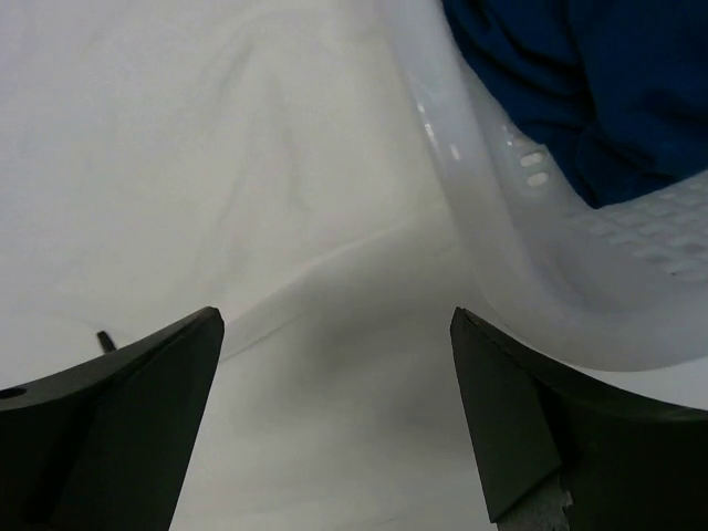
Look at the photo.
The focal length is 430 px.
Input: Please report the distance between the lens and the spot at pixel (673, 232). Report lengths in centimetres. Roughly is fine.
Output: 14 cm
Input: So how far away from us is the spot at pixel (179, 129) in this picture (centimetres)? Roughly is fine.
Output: 21 cm
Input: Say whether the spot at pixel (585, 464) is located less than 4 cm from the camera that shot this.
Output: Nope
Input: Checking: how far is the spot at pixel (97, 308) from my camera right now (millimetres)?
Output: 225 mm
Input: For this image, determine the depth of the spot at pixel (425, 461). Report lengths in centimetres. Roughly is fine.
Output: 22 cm
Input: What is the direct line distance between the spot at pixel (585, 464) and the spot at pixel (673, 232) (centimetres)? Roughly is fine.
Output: 11 cm
